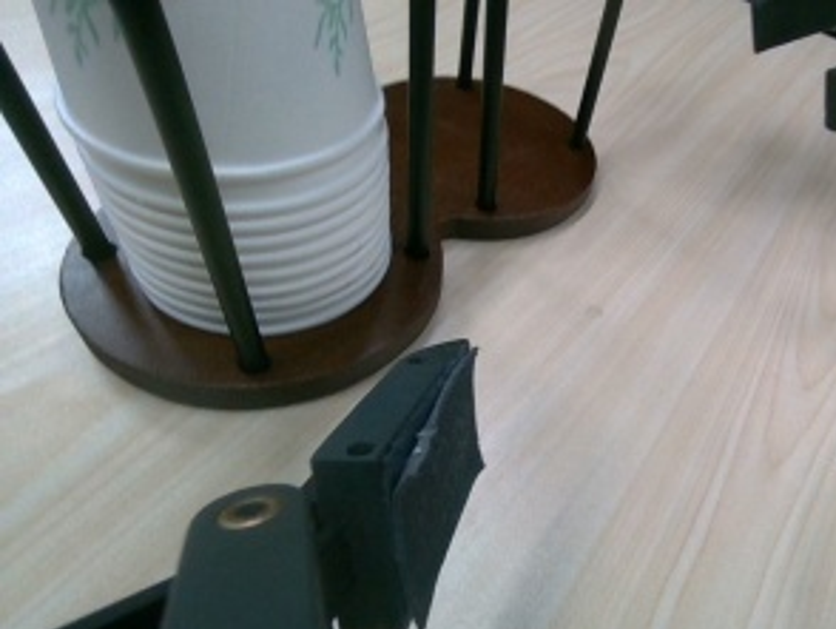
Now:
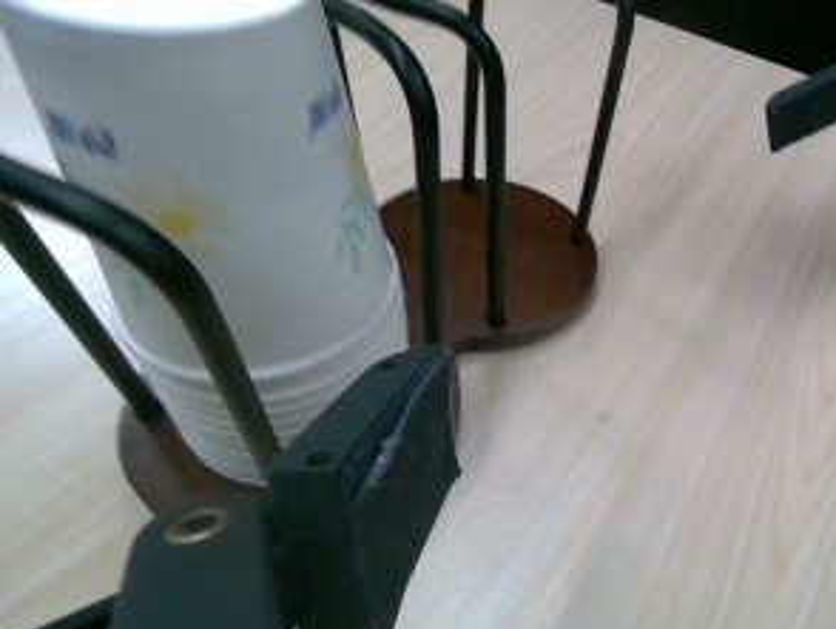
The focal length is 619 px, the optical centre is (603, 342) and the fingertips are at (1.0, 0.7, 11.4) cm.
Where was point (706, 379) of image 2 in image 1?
[703, 287]
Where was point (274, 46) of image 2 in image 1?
out of view
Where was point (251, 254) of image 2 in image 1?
[216, 6]
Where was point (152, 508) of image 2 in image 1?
[97, 353]
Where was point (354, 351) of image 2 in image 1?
[329, 169]
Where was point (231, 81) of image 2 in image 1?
out of view
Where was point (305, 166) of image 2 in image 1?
out of view
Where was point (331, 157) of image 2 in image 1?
out of view
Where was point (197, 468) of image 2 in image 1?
[147, 309]
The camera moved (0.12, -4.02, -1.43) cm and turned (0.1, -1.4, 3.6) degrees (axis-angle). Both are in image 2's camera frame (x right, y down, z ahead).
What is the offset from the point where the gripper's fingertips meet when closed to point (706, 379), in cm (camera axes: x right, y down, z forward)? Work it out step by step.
Match in image 1: (703, 287)
Lens distortion: small
Without the rotation = (703, 287) rotated by (-0.1, 1.4, -3.6) degrees = (715, 281)
Shift in y = 281 - 379 = -98 px
Pixels from centre = 281 - 342 = -61 px
Depth = (focal length * move down - pixels from centre * move ahead) / shift = (619 * (-4.02) - (-61) * (-1.43)) / (-98) = (-2488.38 - 87.23) / (-98) = -2575.61 / (-98) = 26.3 cm
Right of the camera = (x - centre x) * depth / focal length = (706 - 603) * 26.3 / 619 = 4.4 cm
Down from the camera = (y - centre y) * depth / focal length = (379 - 342) * 26.3 / 619 = 1.6 cm
Offset = (right, down, depth) - fingertips = (4.4, 1.6, 26.3) - (1.0, 0.7, 11.4) = (3.4, 0.9, 14.9) cm
Between the fingers? no
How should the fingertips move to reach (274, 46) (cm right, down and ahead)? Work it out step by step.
Match in image 1: out of view, so can't triangulate
Estimated depth ≈ 11.4 cm
Right of the camera = (x - centre x) * depth / focal length = (274 - 603) * 11.4 / 619 = -6.1 cm
Down from the camera = (y - centre y) * depth / focal length = (46 - 342) * 11.4 / 619 = -5.5 cm
Offset = (right, down, depth) - fingertips = (-6.1, -5.5, 11.4) - (1.0, 0.7, 11.4) = (-7.1, -6.2, 0.0) cm
Between the fingers? no
